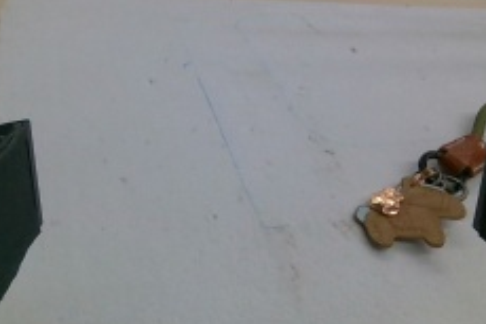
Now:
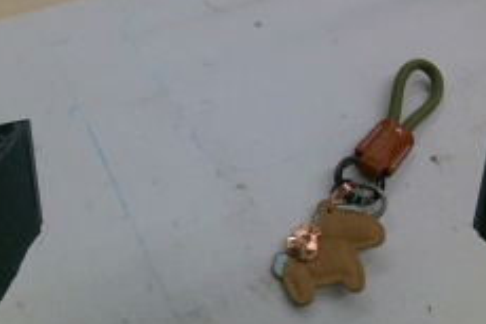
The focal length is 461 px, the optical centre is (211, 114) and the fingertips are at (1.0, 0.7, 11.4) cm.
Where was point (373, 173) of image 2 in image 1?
[455, 171]
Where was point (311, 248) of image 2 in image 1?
[394, 206]
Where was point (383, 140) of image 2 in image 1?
[466, 147]
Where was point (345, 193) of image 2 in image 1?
[428, 176]
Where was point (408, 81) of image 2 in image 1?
out of view
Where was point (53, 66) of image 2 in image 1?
[173, 33]
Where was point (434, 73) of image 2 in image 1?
out of view
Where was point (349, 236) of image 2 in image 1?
[431, 206]
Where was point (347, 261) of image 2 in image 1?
[428, 224]
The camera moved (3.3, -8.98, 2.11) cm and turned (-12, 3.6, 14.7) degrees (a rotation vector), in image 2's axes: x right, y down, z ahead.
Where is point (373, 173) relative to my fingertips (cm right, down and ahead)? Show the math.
Match in image 1: (455, 171)
Lens distortion: small
With the camera's turn undone = (455, 171) rotated by (12, -3.6, -14.7) degrees = (416, 16)
Shift in y = 16 - 173 = -157 px
Pixels from centre = 16 - 114 = -98 px
Depth = (focal length · move down - pixels from centre · move ahead) / shift = (461 · (-8.98) - (-98) · 2.11) / (-157) = (-4139.78 - (-206.78)) / (-157) = -3933 / (-157) = 25.1 cm
Right of the camera = (x - centre x) · depth / focal length = (373 - 211) · 25.1 / 461 = 8.8 cm
Down from the camera = (y - centre y) · depth / focal length = (173 - 114) · 25.1 / 461 = 3.2 cm
Offset = (right, down, depth) - fingertips = (8.8, 3.2, 25.1) - (1.0, 0.7, 11.4) = (7.8, 2.5, 13.7) cm
Would the fingertips close on that exact spot? no
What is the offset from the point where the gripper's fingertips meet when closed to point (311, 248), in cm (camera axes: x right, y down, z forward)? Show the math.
Match in image 1: (394, 206)
Lens distortion: small
With the camera's turn undone = (394, 206) rotated by (12, -3.6, -14.7) degrees = (365, 64)
Shift in y = 64 - 248 = -184 px
Pixels from centre = 64 - 114 = -50 px
Depth = (focal length · move down - pixels from centre · move ahead) / shift = (461 · (-8.98) - (-50) · 2.11) / (-184) = (-4139.78 - (-105.5)) / (-184) = -4034.28 / (-184) = 21.9 cm
Right of the camera = (x - centre x) · depth / focal length = (311 - 211) · 21.9 / 461 = 4.8 cm
Down from the camera = (y - centre y) · depth / focal length = (248 - 114) · 21.9 / 461 = 6.4 cm
Offset = (right, down, depth) - fingertips = (4.8, 6.4, 21.9) - (1.0, 0.7, 11.4) = (3.8, 5.7, 10.5) cm
Would the fingertips close on that exact spot? no
